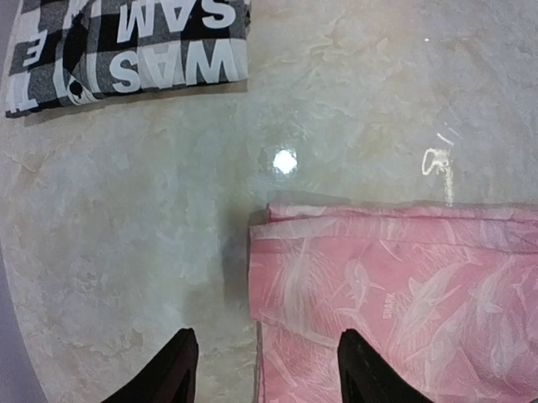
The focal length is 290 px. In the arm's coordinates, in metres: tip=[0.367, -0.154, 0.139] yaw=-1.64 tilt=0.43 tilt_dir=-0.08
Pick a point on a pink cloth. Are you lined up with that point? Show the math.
Pink cloth: pixel (434, 283)
Spot straight below the gripper: (267, 262)
Error right in the picture: about 0.154 m
Error up in the picture: about -0.027 m
Picture right, in the arm's axes = (cos(yaw), sin(yaw)) = (cos(-1.64), sin(-1.64)) = (-0.069, -0.998)
Picture up, in the arm's axes = (-sin(yaw), cos(yaw)) = (0.998, -0.069)
Move = error right * picture right + error up * picture up = 0.154 * (-0.069, -0.998) + (-0.027) * (0.998, -0.069) = (-0.038, -0.152) m
New position = tip + move = (0.367, -0.154) + (-0.038, -0.152) = (0.329, -0.306) m
Length of the move = sqrt((-0.038)^2 + (-0.152)^2) = 0.157 m
Lined up (within 0.02 m)? 0.157 >= 0.02, so no
